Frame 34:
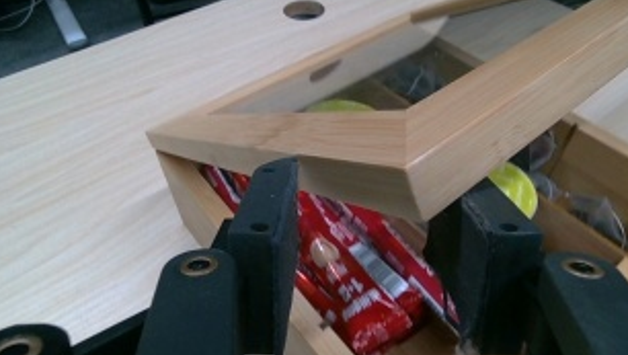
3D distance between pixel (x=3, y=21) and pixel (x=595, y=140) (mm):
2104
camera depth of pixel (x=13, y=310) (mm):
284
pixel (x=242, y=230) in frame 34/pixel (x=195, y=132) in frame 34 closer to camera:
pixel (x=242, y=230) in frame 34
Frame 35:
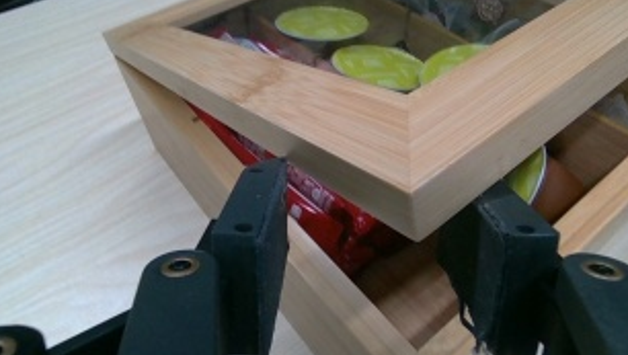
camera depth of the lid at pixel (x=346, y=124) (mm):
94
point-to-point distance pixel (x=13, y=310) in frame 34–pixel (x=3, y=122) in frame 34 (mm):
202
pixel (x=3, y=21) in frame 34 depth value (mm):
1749
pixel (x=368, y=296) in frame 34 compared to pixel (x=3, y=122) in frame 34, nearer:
pixel (x=368, y=296) in frame 34
